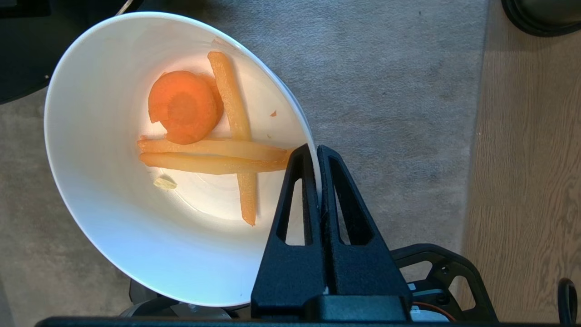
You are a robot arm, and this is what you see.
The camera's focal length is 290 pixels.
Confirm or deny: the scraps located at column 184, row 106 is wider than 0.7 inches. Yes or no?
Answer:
Yes.
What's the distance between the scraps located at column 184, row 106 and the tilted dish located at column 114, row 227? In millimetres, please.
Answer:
Approximately 67 millimetres.
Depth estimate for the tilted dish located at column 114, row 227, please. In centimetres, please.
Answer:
Approximately 13.8 centimetres.
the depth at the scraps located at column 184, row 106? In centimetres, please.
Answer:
Approximately 13.6 centimetres.
